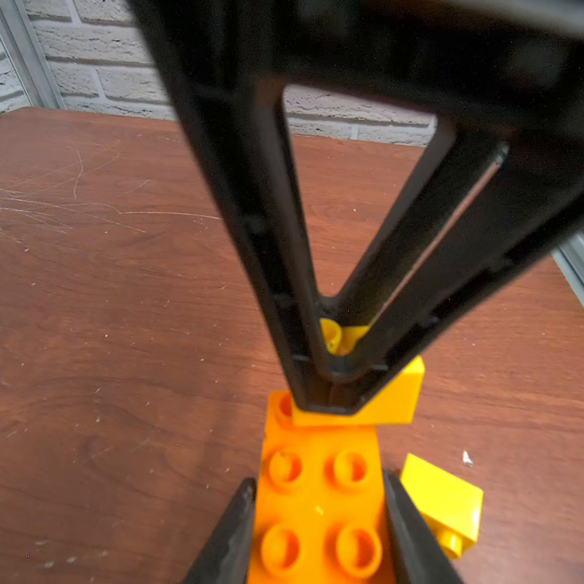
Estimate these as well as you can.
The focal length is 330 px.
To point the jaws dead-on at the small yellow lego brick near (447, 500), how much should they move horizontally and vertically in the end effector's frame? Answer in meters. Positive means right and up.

(0.05, -0.03)

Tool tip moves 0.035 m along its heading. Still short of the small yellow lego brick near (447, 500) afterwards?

no

